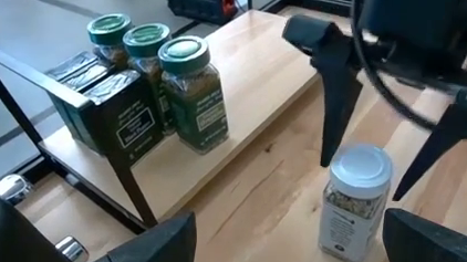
In this picture, the green lid near x=109, y=28 is left of the gripper or right?
=> Looks like left.
For the white-lidded jar near x=356, y=188, what's the left/right correction for the gripper (cm)?
=> From here, 6.2 centimeters right.
Within 4 centimeters, is the end effector aimed at the green-lidded spice jar near x=189, y=76?
=> No.
How far is the green lid near x=109, y=28 beyond where the jaws currently end, along the gripper axis (cm)?
=> I'd say 28.1 centimeters.
In the approach direction, what's the distance between the fingertips and the white-lidded jar near x=356, y=188 (cm)?
=> Still 13.4 centimeters.
Point the gripper at the green lid near x=109, y=28: going by the camera picture, up or down?
=> Up, in the image.
